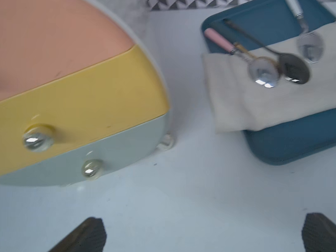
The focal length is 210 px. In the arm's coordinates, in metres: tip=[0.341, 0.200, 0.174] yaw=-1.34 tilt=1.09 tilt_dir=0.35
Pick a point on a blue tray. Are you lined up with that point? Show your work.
Blue tray: pixel (328, 128)
Going straight down, the gripper lands at: (223, 244)
Offset right in the picture ≈ 0.143 m
Offset up in the picture ≈ 0.117 m
Picture right, in the arm's axes = (cos(yaw), sin(yaw)) = (cos(-1.34), sin(-1.34)) = (0.229, -0.973)
Picture up, in the arm's axes = (-sin(yaw), cos(yaw)) = (0.973, 0.229)
Move = offset right * picture right + offset up * picture up = 0.143 * (0.229, -0.973) + 0.117 * (0.973, 0.229) = (0.147, -0.112) m
Goal = tip + move = (0.341, 0.200) + (0.147, -0.112) = (0.488, 0.088) m
Length of the move = sqrt(0.147^2 + (-0.112)^2) = 0.185 m
Lined up (within 0.02 m)? 0.185 >= 0.02, so no
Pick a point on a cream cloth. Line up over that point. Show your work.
Cream cloth: pixel (328, 80)
Going straight down, the gripper lands at: (223, 244)
Offset right in the picture ≈ 0.162 m
Offset up in the picture ≈ 0.181 m
Picture right, in the arm's axes = (cos(yaw), sin(yaw)) = (cos(-1.34), sin(-1.34)) = (0.229, -0.973)
Picture up, in the arm's axes = (-sin(yaw), cos(yaw)) = (0.973, 0.229)
Move = offset right * picture right + offset up * picture up = 0.162 * (0.229, -0.973) + 0.181 * (0.973, 0.229) = (0.213, -0.116) m
Goal = tip + move = (0.341, 0.200) + (0.213, -0.116) = (0.554, 0.084) m
Length of the move = sqrt(0.213^2 + (-0.116)^2) = 0.243 m
Lined up to begin with (within 0.02 m)? 0.243 >= 0.02, so no
